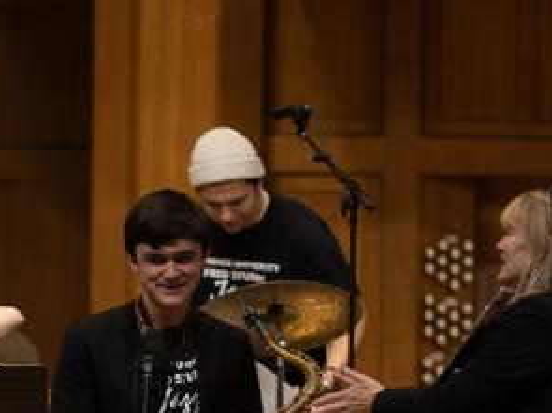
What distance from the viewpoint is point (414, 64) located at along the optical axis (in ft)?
72.8

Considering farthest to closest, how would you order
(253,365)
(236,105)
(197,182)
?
(236,105)
(197,182)
(253,365)

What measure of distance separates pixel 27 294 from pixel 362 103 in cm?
236

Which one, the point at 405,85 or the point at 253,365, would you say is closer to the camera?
the point at 253,365

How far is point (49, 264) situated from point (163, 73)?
3.10m

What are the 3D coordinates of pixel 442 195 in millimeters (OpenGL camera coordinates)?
(749, 51, -22229)

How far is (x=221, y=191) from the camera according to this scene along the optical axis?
59.4 ft

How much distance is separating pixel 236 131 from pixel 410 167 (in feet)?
8.36

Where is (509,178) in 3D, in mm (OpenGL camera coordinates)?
(1062, 127, -22430)

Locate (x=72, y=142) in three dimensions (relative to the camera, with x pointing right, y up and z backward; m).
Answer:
(-0.97, 0.30, -23.64)

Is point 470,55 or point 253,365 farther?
point 470,55

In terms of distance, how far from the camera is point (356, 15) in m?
22.2

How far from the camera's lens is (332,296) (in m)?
15.9

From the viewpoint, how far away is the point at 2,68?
932 inches

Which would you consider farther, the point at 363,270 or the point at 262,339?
the point at 363,270

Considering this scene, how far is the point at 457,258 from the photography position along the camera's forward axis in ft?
72.7

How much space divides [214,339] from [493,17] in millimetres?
8847

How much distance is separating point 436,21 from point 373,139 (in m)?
0.62

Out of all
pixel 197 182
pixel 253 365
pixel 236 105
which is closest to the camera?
pixel 253 365

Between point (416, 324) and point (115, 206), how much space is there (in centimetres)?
187

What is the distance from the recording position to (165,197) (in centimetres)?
1375

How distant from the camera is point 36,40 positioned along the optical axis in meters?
23.6

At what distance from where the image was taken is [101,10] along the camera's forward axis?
21108mm
